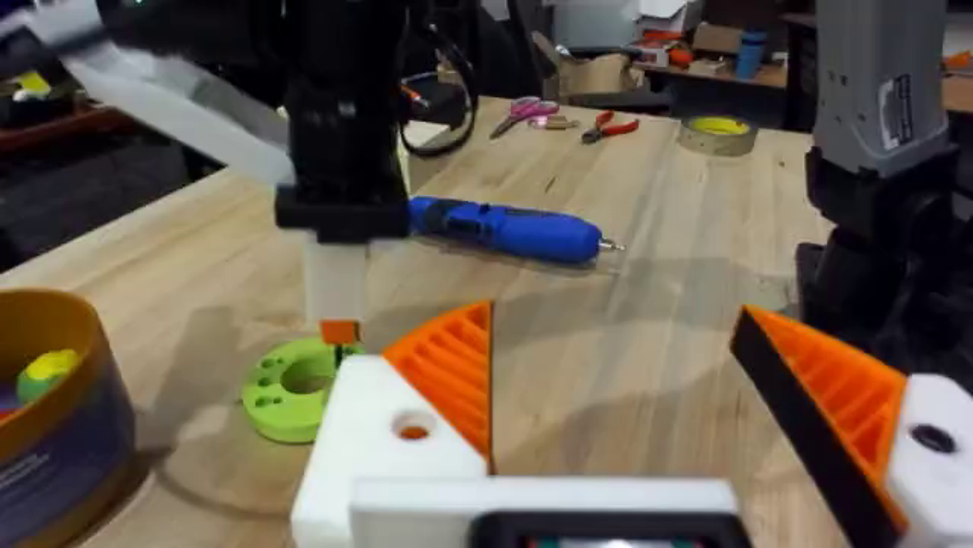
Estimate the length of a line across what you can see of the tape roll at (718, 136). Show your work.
Real size ≈ 10.2 cm
Edge pixels: (680, 130), (755, 141)
Size in the image = √((755 - 680)² + (141 - 130)²) = 76 px
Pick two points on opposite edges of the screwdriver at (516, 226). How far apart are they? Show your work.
Real size ≈ 4.3 cm
Edge pixels: (513, 252), (519, 209)
Size in the image = √((519 - 513)² + (252 - 209)²) = 43 px
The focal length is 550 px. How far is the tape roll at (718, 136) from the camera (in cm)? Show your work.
Distance from the camera = focal length × real size / size in the image = 550 × 10.2 / 76 = 73.8 cm
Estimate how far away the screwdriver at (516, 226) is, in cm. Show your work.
Distance from the camera = focal length × real size / size in the image = 550 × 4.3 / 43 = 55.0 cm
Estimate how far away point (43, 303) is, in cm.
33.4
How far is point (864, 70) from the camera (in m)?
0.333
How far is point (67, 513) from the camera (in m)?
0.289
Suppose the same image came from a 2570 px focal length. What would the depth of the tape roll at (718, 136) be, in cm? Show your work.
Distance from the camera = focal length × real size / size in the image = 2570 × 10.2 / 76 = 344.9 cm
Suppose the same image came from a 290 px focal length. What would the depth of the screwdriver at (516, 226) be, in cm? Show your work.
Distance from the camera = focal length × real size / size in the image = 290 × 4.3 / 43 = 29.0 cm
